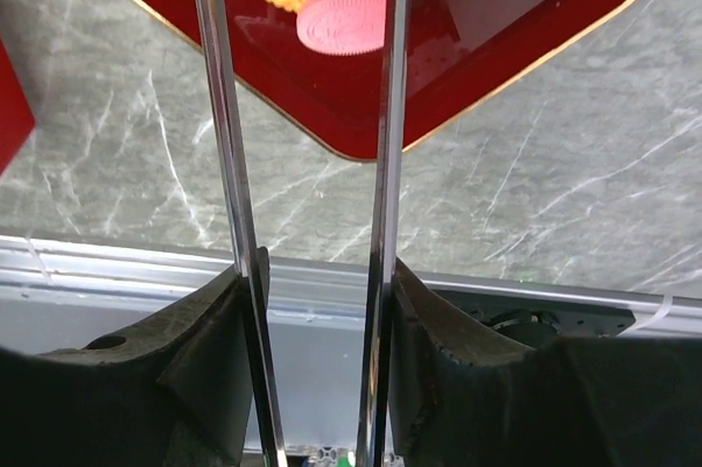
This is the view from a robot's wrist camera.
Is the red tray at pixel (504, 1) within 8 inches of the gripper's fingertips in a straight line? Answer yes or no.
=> Yes.
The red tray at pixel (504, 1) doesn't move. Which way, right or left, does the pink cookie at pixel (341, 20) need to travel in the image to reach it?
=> Right.
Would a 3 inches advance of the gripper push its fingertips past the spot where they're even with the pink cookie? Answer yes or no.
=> No.
